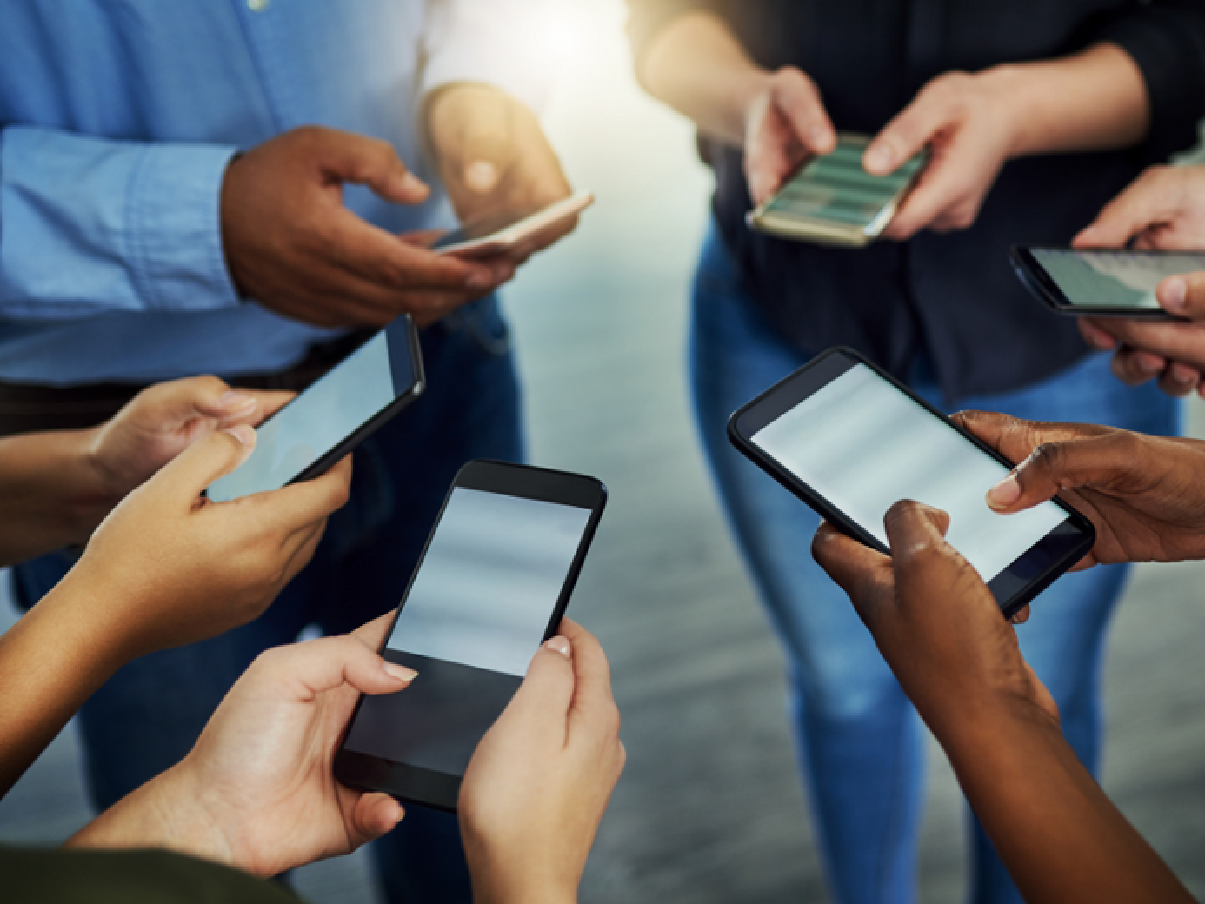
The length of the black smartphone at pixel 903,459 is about 13.2 cm.
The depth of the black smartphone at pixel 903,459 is 39.9 cm.
